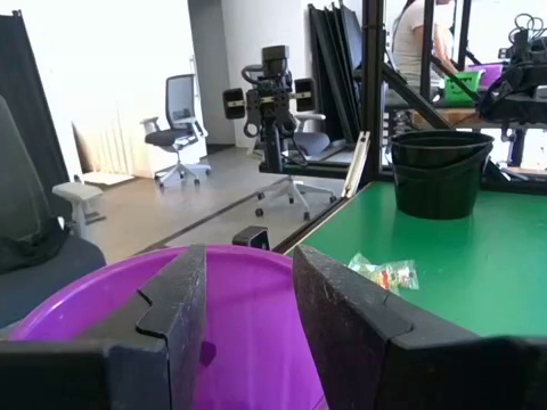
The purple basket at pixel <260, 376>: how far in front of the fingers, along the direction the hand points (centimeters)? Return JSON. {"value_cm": 9.6}
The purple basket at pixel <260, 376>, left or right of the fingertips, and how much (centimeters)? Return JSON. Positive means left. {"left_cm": -1.5}
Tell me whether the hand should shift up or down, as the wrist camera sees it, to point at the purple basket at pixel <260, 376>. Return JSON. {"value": "down"}
